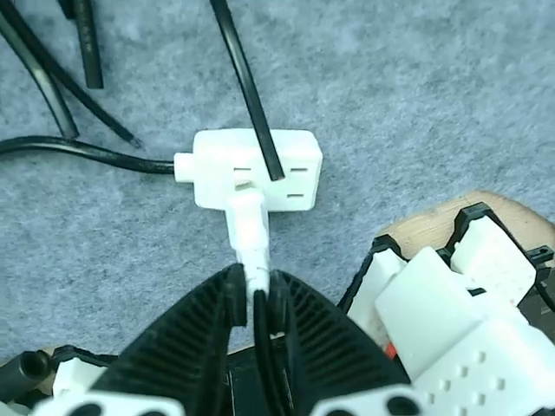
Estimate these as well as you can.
Find the distance between the spot at pixel (473, 73) and the camera. [m] Leave out the unit. 0.164
Depth of the white plug seen at (245, 217) from the viewer in m? Leave out the unit. 0.142
How far do you reckon the white outlet block seen at (217, 160) is from the white plug seen at (245, 217) in m? Leave out the unit. 0.024
